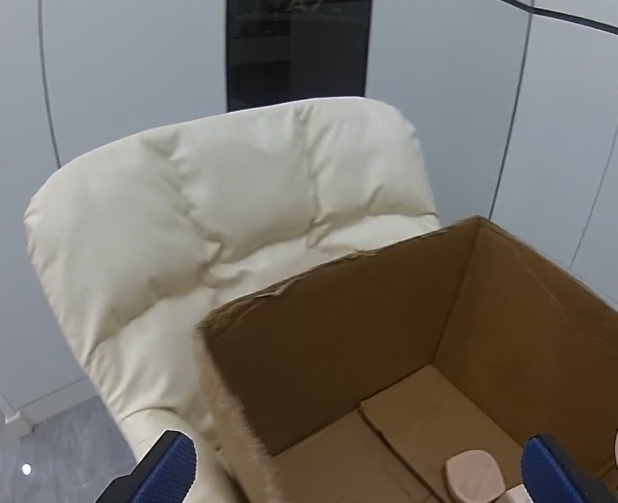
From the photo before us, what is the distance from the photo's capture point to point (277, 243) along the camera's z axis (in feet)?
1.586

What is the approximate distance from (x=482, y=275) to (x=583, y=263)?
1.189 metres

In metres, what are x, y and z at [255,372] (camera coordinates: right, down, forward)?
(-0.041, 0.088, 0.280)

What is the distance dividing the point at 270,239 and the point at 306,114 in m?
0.167

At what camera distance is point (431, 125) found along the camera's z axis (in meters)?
1.151

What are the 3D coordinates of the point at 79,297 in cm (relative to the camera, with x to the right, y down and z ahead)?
(-20.4, 3.1, 30.3)

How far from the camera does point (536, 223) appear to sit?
1.371 meters

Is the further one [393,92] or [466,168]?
[466,168]

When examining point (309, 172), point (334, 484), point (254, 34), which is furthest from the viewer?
point (254, 34)

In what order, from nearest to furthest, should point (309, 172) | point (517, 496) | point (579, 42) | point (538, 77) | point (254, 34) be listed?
point (517, 496)
point (309, 172)
point (254, 34)
point (579, 42)
point (538, 77)

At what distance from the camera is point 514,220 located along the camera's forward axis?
1.468 metres

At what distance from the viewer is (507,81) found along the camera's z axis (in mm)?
1223

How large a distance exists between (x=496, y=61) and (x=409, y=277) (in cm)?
120.4

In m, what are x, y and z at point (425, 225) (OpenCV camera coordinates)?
(0.158, -0.038, 0.521)

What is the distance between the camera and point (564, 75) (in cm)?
108.5

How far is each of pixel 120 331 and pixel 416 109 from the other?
3.370ft

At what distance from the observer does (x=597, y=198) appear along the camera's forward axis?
1.110 metres

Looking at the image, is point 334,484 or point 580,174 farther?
point 580,174

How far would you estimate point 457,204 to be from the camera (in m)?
1.413

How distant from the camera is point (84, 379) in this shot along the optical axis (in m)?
0.891

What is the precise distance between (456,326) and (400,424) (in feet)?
0.427

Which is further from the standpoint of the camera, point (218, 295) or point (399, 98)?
point (399, 98)

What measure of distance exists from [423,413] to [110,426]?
0.830 metres
